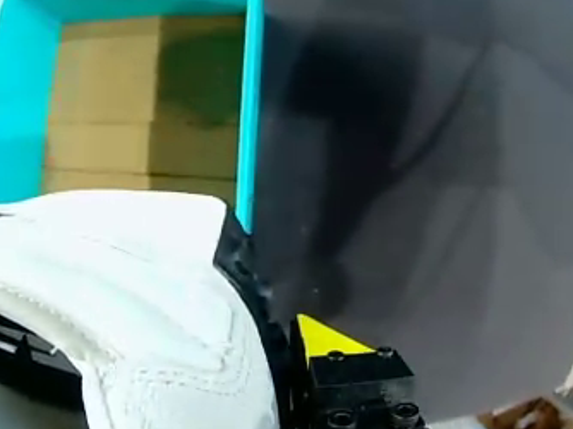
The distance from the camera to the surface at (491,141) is 45 cm.
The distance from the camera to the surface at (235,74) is 41 cm.
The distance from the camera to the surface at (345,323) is 47 cm.
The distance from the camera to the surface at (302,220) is 45 cm.
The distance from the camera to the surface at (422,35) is 43 cm.
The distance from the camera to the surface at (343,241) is 45 cm.
